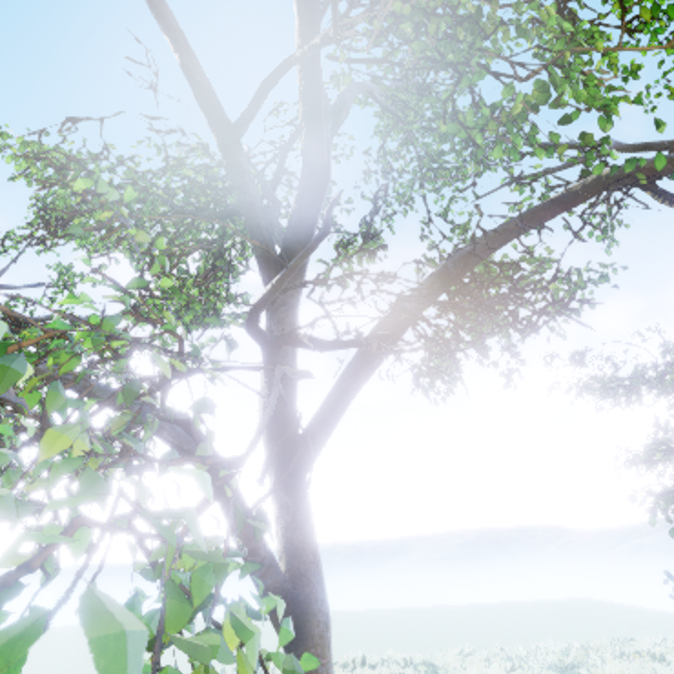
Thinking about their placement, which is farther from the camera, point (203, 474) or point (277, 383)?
point (277, 383)

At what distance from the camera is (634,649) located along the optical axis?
35.5 m

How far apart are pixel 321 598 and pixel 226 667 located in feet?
117

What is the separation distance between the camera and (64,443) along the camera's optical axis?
1710mm

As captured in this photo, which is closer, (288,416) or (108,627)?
(108,627)

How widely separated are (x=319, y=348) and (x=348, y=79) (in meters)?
3.01

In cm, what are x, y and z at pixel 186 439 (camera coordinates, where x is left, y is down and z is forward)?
(162, 104, 663)

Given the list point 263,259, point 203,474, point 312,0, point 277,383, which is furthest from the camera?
point 263,259

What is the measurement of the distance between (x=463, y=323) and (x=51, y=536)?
839cm

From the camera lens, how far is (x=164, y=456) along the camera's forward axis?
96.6 inches

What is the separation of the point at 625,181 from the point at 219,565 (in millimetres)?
5703

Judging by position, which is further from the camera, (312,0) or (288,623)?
(312,0)

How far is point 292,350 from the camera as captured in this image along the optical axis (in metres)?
7.21

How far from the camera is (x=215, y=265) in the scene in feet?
31.5

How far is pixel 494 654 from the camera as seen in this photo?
35708 millimetres

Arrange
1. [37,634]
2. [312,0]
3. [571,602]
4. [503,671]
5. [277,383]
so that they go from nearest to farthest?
[37,634]
[277,383]
[312,0]
[503,671]
[571,602]

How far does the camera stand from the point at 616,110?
4.23 metres

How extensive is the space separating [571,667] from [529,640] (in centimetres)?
1422

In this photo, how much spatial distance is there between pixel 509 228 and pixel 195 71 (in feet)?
13.4

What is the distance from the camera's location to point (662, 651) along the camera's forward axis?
33.5 metres

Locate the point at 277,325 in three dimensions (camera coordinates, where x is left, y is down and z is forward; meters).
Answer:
(0.72, -0.22, 7.21)

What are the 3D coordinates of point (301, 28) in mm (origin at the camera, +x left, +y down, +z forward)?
(417, -3638, 6322)

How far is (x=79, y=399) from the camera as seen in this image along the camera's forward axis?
2.68m
